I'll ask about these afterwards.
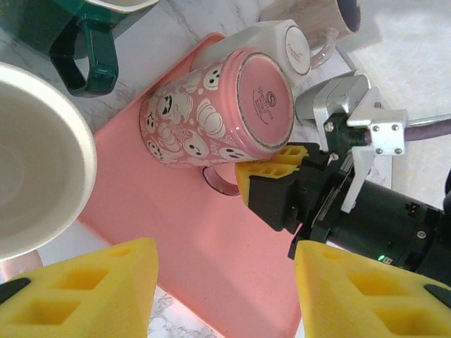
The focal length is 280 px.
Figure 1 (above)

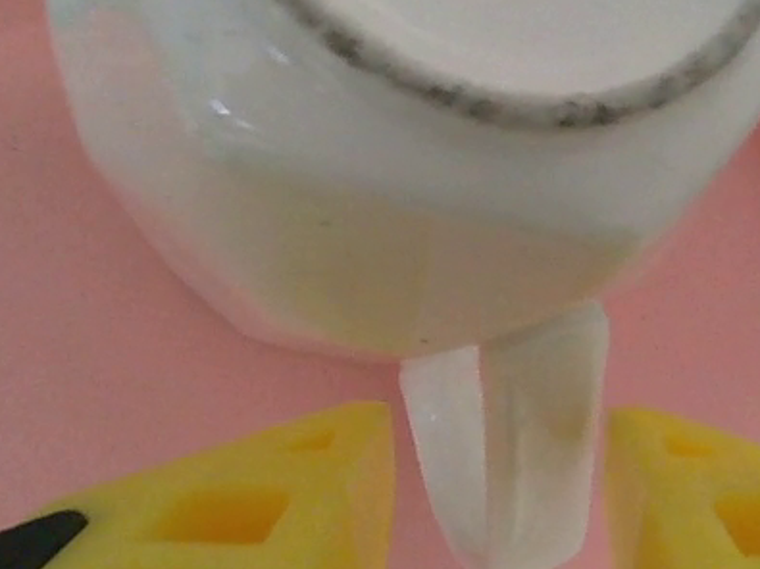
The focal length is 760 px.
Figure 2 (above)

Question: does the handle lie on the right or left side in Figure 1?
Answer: left

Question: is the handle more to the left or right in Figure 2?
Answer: right

